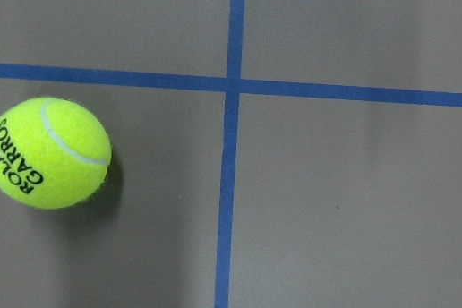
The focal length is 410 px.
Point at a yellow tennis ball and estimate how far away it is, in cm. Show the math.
Position in the image: (55, 149)
Edges: (54, 98), (54, 208)
Size in pixels = 208 - 98 = 110 px
Actual size: about 6.6 cm
Depth = focal length * actual size / size in pixels = 410 * 6.6 / 110 = 24.6 cm
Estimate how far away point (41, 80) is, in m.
0.289
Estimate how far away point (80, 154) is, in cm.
24.2
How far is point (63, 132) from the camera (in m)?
0.238
